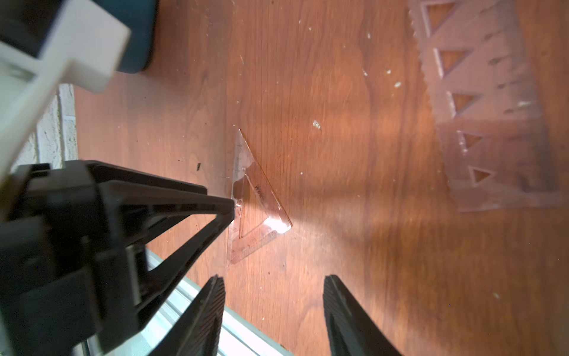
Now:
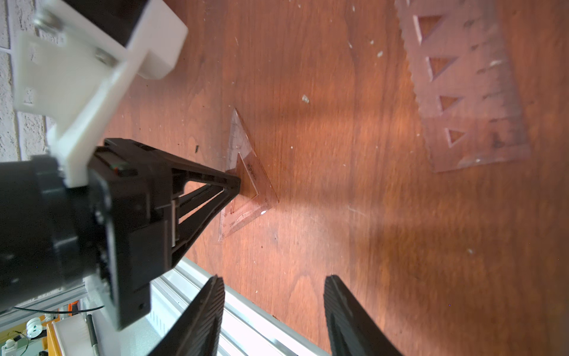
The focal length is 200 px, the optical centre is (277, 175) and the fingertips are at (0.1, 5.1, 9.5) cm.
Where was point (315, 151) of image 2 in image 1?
[327, 178]
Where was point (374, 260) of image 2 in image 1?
[391, 297]
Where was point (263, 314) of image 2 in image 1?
[269, 342]
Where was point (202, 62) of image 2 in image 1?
[204, 78]
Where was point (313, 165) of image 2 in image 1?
[324, 193]
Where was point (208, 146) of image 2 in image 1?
[211, 164]
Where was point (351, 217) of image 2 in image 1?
[366, 251]
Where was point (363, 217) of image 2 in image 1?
[379, 251]
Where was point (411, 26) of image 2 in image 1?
[432, 59]
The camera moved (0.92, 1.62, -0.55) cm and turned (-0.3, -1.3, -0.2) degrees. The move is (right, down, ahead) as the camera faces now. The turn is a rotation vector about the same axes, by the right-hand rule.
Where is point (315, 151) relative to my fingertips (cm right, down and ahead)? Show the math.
Same point in image 1: (327, 178)
Lens distortion: small
With the camera's turn undone = (327, 178) rotated by (0.3, 1.3, 0.2) degrees = (332, 177)
Disparity in y = 177 - 151 = 26 px
Pixels from centre = 177 - 175 = 2 px
Depth = (focal length * move down - pixels from centre * move ahead) / disparity = (200 * 1.62 - 2 * (-0.55)) / 26 = (324 - (-1.1)) / 26 = 325.1 / 26 = 12.5 cm
Right of the camera = (x - centre x) * depth / focal length = (315 - 277) * 12.5 / 200 = 2.4 cm
Down from the camera = (y - centre y) * depth / focal length = (151 - 175) * 12.5 / 200 = -1.5 cm
Offset = (right, down, depth) - fingertips = (2.4, -1.5, 12.5) - (0.1, 5.1, 9.5) = (2.3, -6.6, 3.0) cm
Is that point where the fingertips would close? no
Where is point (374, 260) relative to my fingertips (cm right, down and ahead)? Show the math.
Same point in image 1: (391, 297)
Lens distortion: small
With the camera's turn undone = (391, 297) rotated by (0.3, 1.3, 0.2) degrees = (396, 298)
Disparity in y = 298 - 260 = 38 px
Pixels from centre = 298 - 175 = 123 px
Depth = (focal length * move down - pixels from centre * move ahead) / disparity = (200 * 1.62 - 123 * (-0.55)) / 38 = (324 - (-67.65)) / 38 = 391.65 / 38 = 10.3 cm
Right of the camera ~ 5.0 cm
Down from the camera ~ 4.1 cm
Offset = (right, down, depth) - fingertips = (5.0, 4.1, 10.3) - (0.1, 5.1, 9.5) = (4.9, -1.0, 0.8) cm
Is that point where the fingertips would close? maybe
